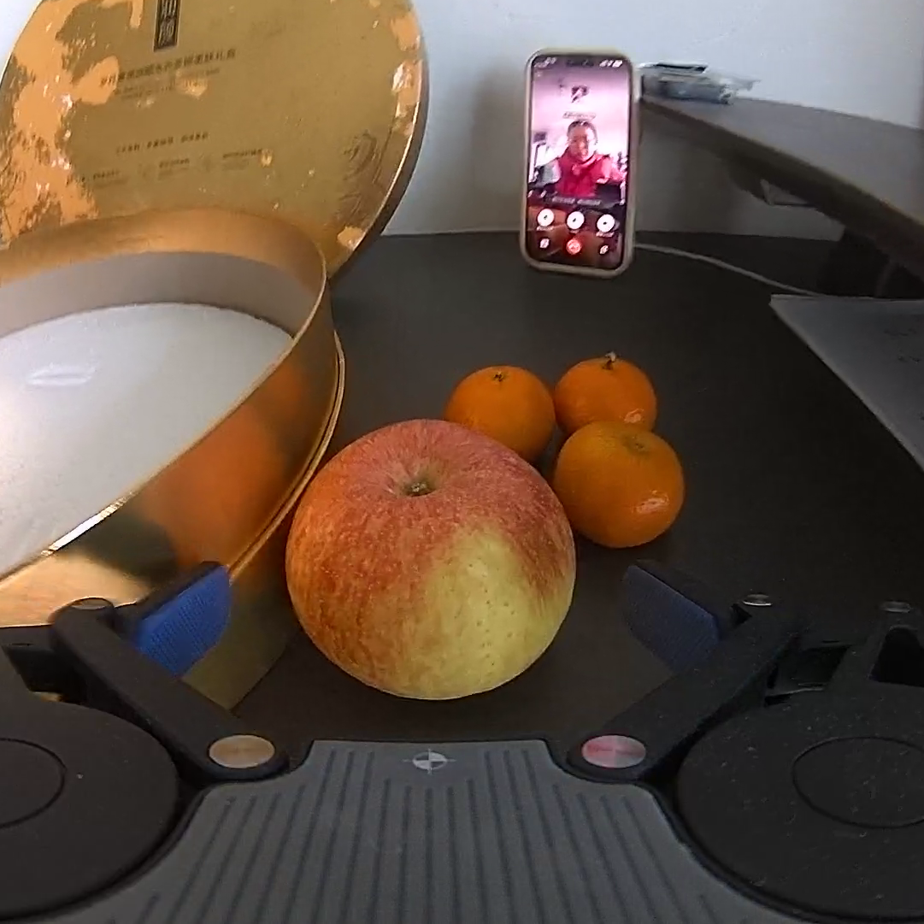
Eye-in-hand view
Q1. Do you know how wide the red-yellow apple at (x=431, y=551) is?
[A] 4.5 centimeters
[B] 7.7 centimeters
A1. [B]

